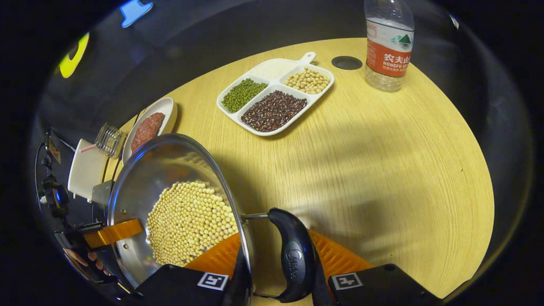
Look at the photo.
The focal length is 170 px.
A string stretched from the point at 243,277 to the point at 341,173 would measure 0.134m.
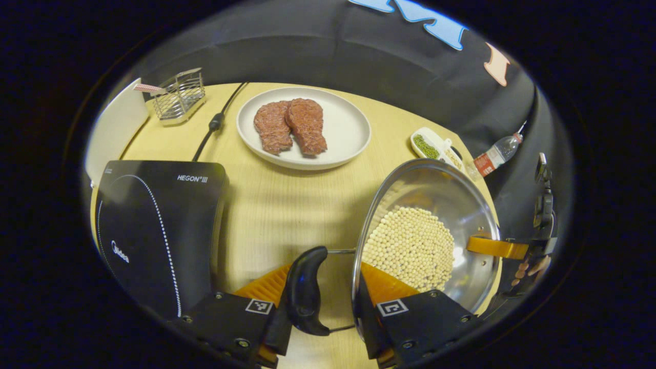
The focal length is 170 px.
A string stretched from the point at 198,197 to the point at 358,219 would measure 0.177m.
